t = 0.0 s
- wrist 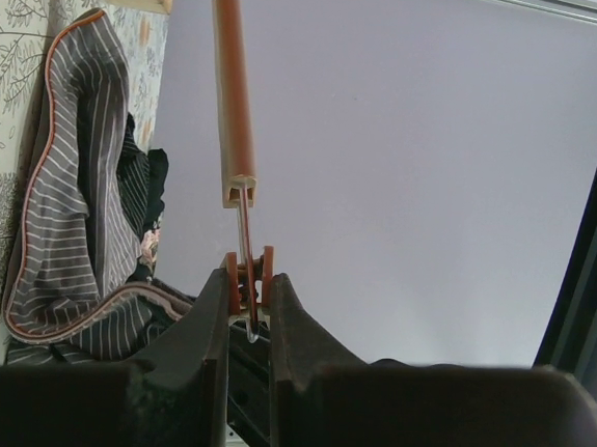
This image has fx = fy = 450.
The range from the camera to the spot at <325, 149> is 912 millimeters.
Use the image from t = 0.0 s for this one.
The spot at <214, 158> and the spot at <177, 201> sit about 113 millimeters from each other.
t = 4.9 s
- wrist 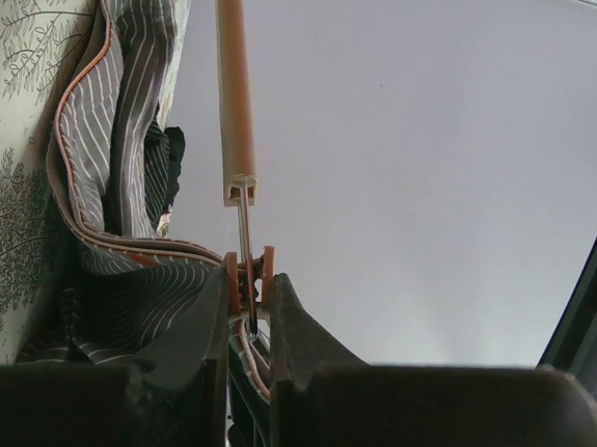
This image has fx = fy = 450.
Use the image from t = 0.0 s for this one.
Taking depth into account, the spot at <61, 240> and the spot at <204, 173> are 607 millimeters apart.
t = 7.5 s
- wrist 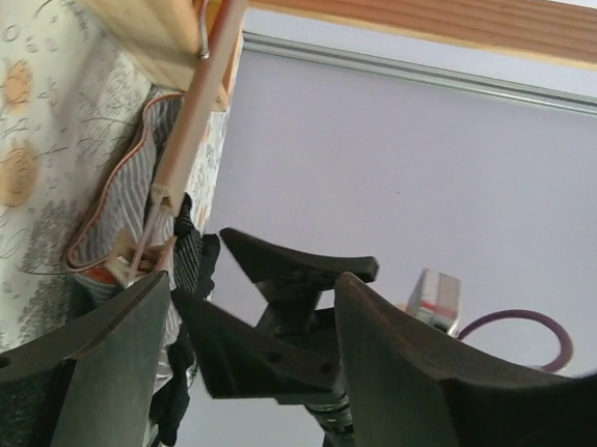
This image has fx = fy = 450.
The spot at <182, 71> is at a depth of 299 millimeters.
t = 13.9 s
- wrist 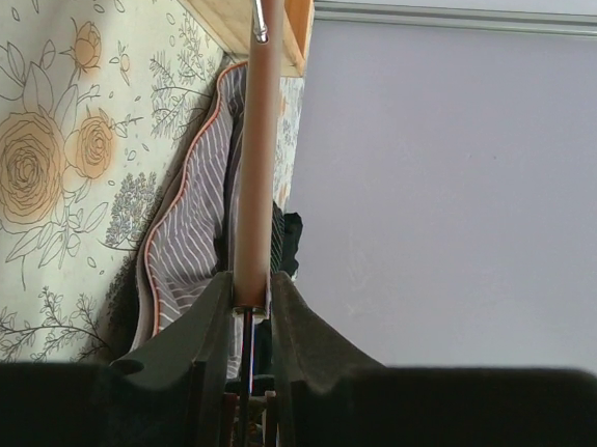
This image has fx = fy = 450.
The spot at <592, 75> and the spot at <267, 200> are 960 millimeters apart.
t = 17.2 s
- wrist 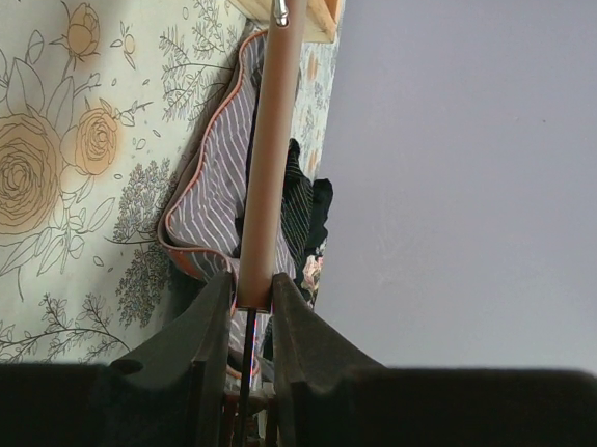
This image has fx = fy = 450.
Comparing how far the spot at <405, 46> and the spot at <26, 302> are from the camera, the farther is the spot at <405, 46>.
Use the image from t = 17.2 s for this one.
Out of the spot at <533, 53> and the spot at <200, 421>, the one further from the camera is the spot at <533, 53>.
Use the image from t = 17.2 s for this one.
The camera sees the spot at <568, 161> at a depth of 832 millimeters.
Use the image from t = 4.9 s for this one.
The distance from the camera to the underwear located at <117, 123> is 256 millimeters.
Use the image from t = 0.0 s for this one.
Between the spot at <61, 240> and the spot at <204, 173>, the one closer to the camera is the spot at <61, 240>.
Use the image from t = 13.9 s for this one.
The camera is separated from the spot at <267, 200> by 145 millimeters.
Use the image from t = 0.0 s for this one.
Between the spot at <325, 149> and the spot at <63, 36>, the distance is 696 millimeters.
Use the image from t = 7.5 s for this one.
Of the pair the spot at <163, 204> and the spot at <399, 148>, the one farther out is the spot at <399, 148>.
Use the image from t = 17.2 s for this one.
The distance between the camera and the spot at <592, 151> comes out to 825 millimeters.
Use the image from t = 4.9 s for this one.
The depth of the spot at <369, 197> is 924 millimeters.
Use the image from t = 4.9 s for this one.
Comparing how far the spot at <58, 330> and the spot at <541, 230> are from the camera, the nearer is the spot at <58, 330>.
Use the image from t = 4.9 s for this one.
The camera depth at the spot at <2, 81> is 143 millimeters.
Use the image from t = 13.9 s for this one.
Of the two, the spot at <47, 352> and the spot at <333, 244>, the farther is the spot at <333, 244>.
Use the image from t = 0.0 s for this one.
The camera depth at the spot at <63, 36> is 242 millimeters.
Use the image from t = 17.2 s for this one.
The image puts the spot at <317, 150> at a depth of 781 millimeters.
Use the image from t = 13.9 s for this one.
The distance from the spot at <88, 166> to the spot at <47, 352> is 77 millimeters.
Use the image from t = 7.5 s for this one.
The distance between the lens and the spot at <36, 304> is 225 millimeters.
